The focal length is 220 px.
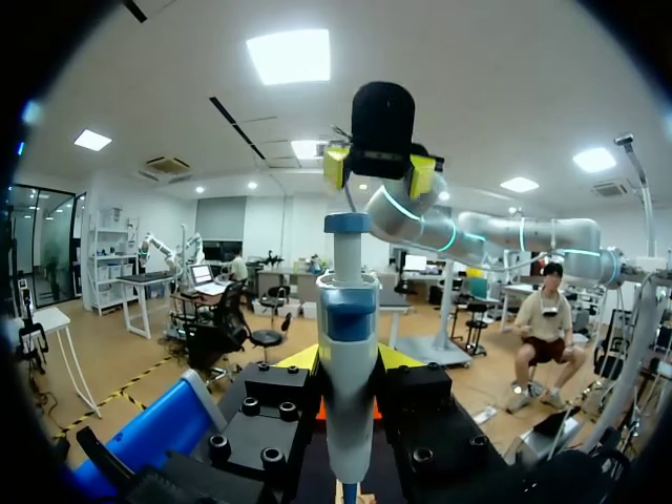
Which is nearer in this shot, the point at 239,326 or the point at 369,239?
the point at 239,326

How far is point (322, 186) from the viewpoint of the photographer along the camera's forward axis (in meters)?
4.611

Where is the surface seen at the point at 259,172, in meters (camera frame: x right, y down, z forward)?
(-1.569, -1.628, 3.593)

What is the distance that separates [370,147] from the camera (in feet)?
0.666

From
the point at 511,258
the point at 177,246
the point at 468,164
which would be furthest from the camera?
the point at 511,258

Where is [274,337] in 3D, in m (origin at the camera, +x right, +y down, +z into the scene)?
(-0.666, 0.697, 1.911)

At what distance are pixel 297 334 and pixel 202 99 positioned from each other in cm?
311.3

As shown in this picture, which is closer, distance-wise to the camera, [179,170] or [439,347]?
[439,347]

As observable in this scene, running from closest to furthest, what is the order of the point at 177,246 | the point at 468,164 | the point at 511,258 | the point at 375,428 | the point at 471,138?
the point at 375,428
the point at 471,138
the point at 177,246
the point at 468,164
the point at 511,258

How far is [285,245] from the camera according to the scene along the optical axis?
5.325 m

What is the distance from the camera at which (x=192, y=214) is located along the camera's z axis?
521.3 cm

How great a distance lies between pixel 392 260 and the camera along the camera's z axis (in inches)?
216.52

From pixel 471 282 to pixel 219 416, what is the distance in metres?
2.847

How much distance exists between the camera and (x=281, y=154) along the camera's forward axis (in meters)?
3.118

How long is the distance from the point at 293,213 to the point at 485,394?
507.9 cm

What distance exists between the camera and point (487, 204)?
15.391ft

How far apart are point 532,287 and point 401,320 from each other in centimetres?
236.7

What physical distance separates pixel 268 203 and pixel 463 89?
4.983 metres

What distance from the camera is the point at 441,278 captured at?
4.850 metres

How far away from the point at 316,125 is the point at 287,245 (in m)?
3.466

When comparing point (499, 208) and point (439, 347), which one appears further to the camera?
point (499, 208)

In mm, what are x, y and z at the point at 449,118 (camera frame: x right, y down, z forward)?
(1096, -1533, 1814)

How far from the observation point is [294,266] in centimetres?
415.2
